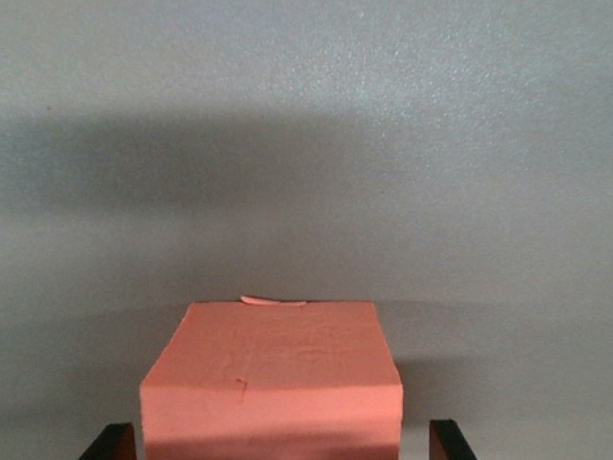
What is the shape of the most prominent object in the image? It is a block with flat faces and straight edges.
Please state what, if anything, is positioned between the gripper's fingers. A reddish-orange block
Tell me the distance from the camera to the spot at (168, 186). 0.166m
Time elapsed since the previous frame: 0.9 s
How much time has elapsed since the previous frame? 0.9 s
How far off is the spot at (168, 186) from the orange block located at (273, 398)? 0.081m
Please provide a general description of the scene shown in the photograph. A reddish-orange block is seen at the bottom of the image, with the dark tips of a gripper visible on either side of it. The background is a plain, slightly glossy grey surface with soft shadows across it.
